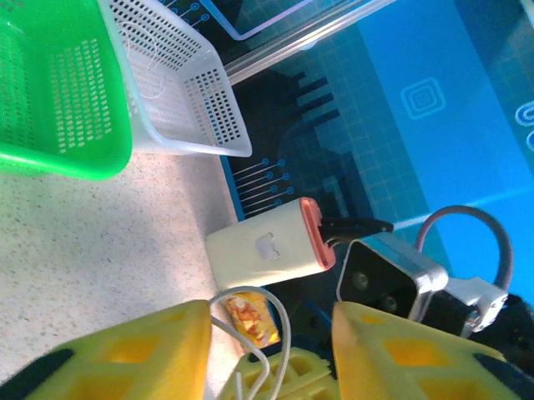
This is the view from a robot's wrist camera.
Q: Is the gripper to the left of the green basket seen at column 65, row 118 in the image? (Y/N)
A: N.
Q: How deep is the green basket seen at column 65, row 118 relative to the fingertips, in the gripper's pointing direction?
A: 30.8 cm.
